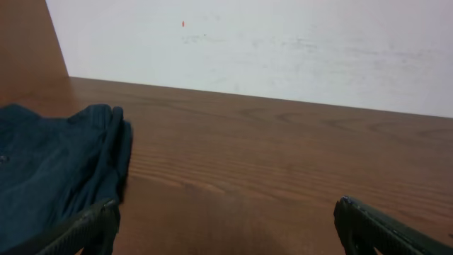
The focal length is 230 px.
Question: camera to the cloth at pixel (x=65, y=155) distance pls
1) 12.1 in
2) 7.1 in
Answer: 1

Question: Do we move right or left to line up with the cloth?
1) left
2) right
Answer: 1

